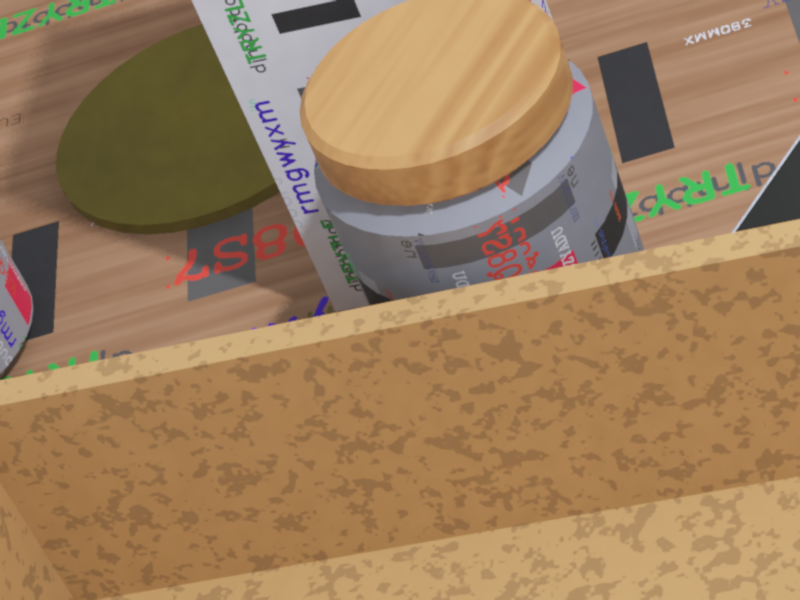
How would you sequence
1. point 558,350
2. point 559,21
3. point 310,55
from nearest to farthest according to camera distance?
1. point 558,350
2. point 310,55
3. point 559,21

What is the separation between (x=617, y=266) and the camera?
536mm

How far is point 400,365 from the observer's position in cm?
55.3

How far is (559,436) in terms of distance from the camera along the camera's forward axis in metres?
0.566

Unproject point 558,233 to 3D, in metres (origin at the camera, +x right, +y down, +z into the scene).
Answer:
(0.036, -0.015, 0.552)

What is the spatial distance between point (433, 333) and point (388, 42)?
0.237ft

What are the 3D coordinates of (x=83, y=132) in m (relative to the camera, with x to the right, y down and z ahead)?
(-0.100, -0.053, 0.766)

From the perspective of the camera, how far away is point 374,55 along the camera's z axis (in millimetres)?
565

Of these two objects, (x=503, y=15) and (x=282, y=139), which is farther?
(x=282, y=139)

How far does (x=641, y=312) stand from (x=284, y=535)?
114mm

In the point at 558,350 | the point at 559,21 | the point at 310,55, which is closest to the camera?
the point at 558,350

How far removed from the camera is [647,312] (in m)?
0.538

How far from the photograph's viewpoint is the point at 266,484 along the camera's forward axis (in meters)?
0.583

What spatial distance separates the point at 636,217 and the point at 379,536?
0.413 ft

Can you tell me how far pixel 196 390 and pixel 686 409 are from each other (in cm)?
11.4

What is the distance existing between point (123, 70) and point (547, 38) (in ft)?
0.875

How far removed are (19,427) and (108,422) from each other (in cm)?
2.2

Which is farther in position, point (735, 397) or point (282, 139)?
point (282, 139)

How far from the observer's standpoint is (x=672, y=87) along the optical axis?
69.6cm

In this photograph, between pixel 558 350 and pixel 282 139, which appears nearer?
pixel 558 350

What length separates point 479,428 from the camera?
56.6cm

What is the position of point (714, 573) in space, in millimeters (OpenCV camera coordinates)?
(73, 63, 559)

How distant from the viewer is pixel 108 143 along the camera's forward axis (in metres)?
0.758
